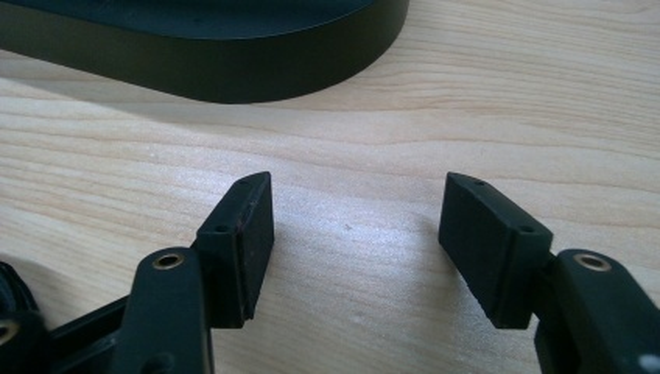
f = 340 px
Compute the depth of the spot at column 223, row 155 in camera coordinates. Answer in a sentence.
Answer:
Measured from the camera, the spot at column 223, row 155 is 125 millimetres away.
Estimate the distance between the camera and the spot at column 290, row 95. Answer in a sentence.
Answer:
Seen from the camera, the spot at column 290, row 95 lies at a depth of 136 millimetres.
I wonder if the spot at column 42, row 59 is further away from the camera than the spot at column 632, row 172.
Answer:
Yes
